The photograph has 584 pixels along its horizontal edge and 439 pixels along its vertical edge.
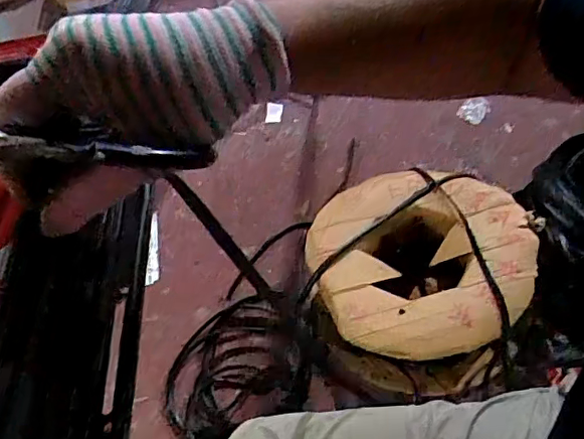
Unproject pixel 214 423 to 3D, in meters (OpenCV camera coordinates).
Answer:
(-0.166, 0.436, 1.211)

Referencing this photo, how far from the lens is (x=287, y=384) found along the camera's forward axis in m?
1.180

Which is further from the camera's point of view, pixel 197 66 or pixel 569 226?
pixel 569 226

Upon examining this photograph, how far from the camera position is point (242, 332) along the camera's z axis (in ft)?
4.323

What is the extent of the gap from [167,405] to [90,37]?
3.680 feet

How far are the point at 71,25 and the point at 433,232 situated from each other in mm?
1072

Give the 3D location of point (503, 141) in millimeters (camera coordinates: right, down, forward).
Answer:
(554, -204, 1479)

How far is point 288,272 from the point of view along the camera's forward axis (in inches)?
54.14

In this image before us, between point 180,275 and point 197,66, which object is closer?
point 197,66

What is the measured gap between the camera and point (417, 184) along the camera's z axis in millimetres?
1282

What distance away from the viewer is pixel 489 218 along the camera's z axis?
1177mm

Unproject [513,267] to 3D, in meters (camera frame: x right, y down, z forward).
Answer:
(0.433, 0.093, 1.105)

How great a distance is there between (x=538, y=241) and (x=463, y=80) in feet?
2.731

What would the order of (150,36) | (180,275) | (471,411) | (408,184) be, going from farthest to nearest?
(180,275)
(408,184)
(471,411)
(150,36)

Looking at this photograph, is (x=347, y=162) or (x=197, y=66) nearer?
(x=197, y=66)

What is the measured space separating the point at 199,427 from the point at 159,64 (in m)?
1.094

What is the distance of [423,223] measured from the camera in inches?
48.78

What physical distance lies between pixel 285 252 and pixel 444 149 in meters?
0.503

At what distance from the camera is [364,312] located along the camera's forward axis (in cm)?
111.2

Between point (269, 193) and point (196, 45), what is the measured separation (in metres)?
1.292

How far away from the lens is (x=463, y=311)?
1052 millimetres

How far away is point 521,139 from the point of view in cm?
147.9

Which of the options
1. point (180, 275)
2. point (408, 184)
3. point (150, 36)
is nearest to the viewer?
point (150, 36)
